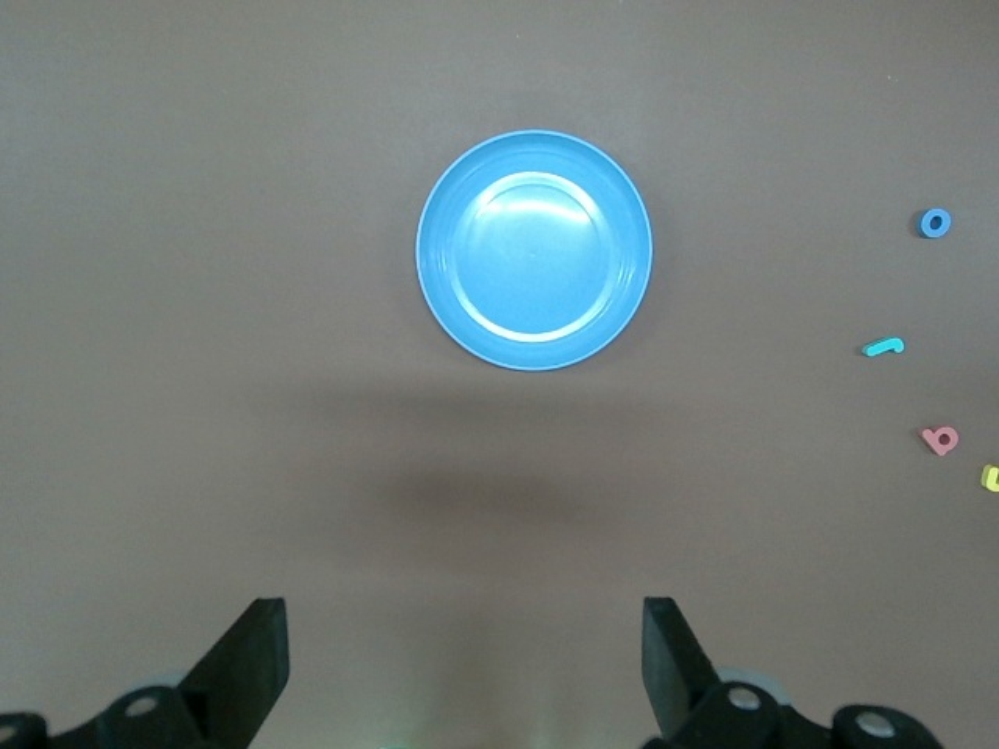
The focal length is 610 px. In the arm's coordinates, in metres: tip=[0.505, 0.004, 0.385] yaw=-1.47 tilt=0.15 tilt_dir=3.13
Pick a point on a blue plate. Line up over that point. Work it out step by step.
Blue plate: pixel (534, 250)
Spot straight below the gripper: (499, 354)
Gap right in the image ≈ 0.031 m
Gap up in the image ≈ 0.088 m
Image right, in the arm's axes = (cos(yaw), sin(yaw)) = (cos(-1.47), sin(-1.47)) = (0.101, -0.995)
Image up, in the arm's axes = (-sin(yaw), cos(yaw)) = (0.995, 0.101)
Move = gap right × image right + gap up × image up = 0.031 × (0.101, -0.995) + 0.088 × (0.995, 0.101) = (0.091, -0.022) m
New position = tip + move = (0.505, 0.004) + (0.091, -0.022) = (0.596, -0.018) m
Distance to move = √(0.091² + (-0.022)²) = 0.094 m
Lined up before the move (within 0.02 m)? 0.094 ≥ 0.02, so no
